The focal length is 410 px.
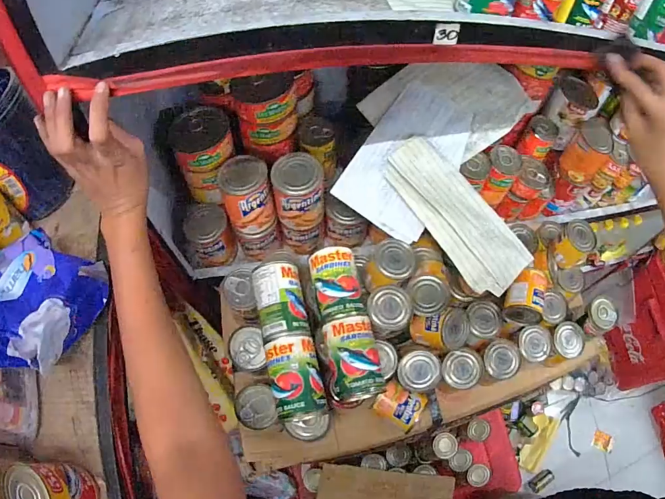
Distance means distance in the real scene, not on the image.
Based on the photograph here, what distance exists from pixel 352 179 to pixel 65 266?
0.35 meters

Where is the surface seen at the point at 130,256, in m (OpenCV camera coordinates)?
(-0.177, 0.008, 0.325)

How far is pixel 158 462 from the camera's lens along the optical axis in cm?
24.8

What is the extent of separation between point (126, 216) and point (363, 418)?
1.204 ft

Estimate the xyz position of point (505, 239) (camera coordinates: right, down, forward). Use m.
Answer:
(0.212, -0.011, 0.466)

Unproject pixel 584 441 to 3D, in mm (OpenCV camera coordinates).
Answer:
(921, 737, 1171)

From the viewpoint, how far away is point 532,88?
1.680 feet

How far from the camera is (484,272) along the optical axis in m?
0.45

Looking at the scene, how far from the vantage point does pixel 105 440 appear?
0.29 metres

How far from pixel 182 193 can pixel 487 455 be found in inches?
32.76

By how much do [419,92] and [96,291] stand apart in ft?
1.49

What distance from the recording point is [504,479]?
0.76m

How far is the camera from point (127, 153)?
311mm

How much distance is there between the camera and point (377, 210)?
495mm

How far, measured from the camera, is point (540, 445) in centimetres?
119.1

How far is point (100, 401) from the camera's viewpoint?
1.019 feet
